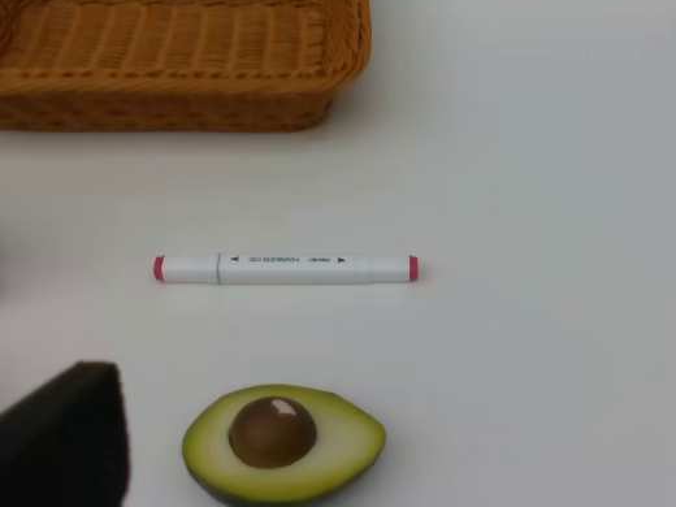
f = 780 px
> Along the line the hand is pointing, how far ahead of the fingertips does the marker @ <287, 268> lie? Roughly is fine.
31 centimeters
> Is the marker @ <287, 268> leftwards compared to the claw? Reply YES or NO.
YES
